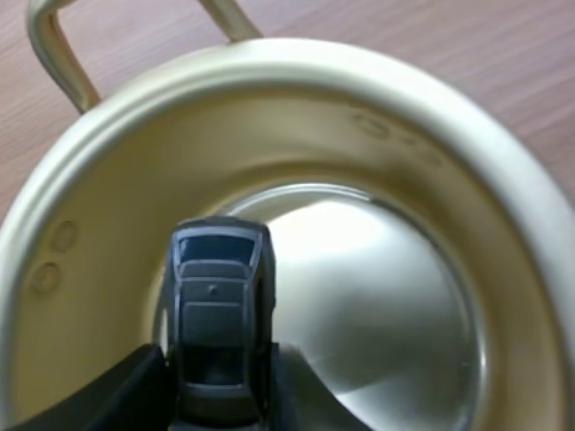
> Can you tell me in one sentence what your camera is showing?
A dark toy car is held by a black gripper over a shiny round pot that sits on a wood-look surface.
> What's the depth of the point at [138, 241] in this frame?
~17.6 centimetres
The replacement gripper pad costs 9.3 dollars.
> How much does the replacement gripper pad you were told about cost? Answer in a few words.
9.3 dollars
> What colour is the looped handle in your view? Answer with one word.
Gold
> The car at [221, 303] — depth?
~10.2 centimetres
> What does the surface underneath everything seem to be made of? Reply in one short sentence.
It seems to be made of wood.
